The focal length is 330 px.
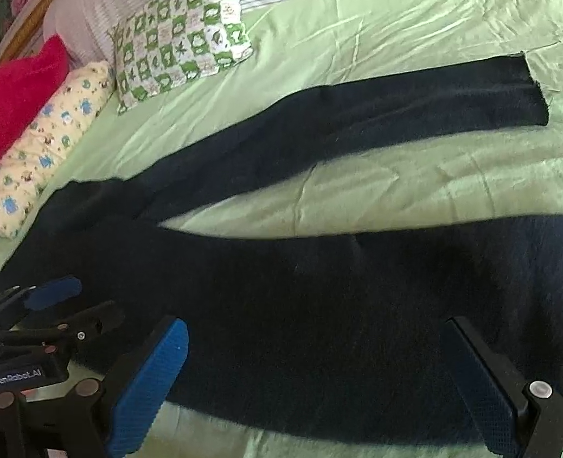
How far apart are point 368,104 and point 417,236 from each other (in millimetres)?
159

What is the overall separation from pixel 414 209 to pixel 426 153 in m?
0.057

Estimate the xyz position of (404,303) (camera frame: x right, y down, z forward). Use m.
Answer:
(0.065, 0.041, 0.168)

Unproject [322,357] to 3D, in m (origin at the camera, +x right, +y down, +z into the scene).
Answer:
(0.022, 0.071, 0.174)

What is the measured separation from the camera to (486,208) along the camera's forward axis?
0.177 m

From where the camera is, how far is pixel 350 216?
0.232 meters

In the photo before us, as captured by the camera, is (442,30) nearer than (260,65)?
Yes

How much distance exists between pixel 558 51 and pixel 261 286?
14.55 inches

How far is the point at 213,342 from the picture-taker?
0.217 meters

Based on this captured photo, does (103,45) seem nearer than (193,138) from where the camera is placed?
No

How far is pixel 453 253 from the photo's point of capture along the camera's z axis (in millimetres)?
169

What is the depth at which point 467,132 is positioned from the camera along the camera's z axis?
0.728 feet

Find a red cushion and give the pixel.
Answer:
(2, 112)

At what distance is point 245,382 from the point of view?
0.188 m

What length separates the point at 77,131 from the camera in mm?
651

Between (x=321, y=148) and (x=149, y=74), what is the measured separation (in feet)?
1.631

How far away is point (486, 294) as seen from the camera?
14.4cm

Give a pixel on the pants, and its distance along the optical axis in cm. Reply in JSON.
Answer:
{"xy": [371, 302], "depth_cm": 17.8}

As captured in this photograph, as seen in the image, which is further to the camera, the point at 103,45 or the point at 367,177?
the point at 103,45
